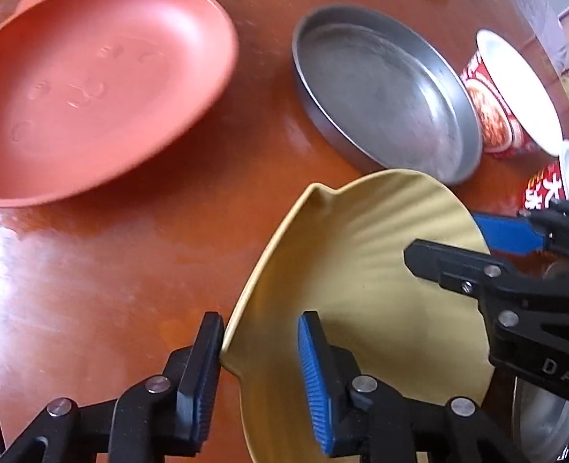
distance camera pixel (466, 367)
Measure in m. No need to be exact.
around 0.14 metres
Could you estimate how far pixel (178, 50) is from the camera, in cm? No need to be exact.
around 15 centimetres
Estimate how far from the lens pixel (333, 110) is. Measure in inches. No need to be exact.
around 7 inches
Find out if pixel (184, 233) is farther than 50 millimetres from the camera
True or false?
true
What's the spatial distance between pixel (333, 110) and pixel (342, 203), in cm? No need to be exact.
around 7 centimetres
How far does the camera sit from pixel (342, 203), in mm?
around 129 millimetres
